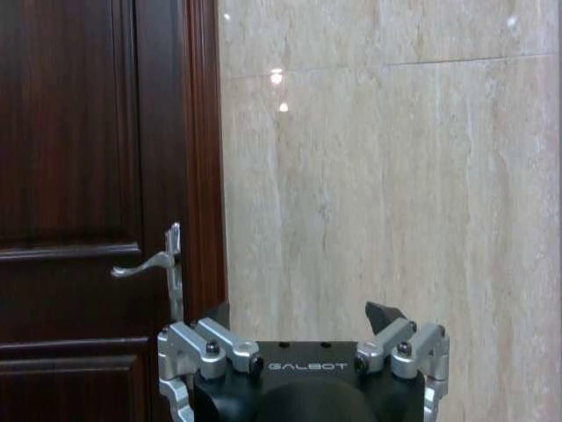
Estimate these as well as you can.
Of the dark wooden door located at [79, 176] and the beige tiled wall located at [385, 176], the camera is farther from the dark wooden door.
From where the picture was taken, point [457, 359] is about 43.7 cm away.
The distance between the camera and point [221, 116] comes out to 44.6 cm.
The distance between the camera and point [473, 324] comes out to 43.5 cm.
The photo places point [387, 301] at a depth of 44.1 cm.
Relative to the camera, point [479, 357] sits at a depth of 43.5 cm.
